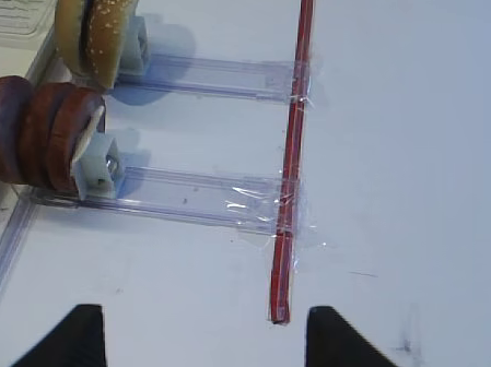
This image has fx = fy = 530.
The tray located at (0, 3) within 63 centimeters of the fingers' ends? yes
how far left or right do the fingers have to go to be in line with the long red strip 4.3 centimeters right, roughly.
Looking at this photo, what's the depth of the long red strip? It's 30.0 centimeters away.
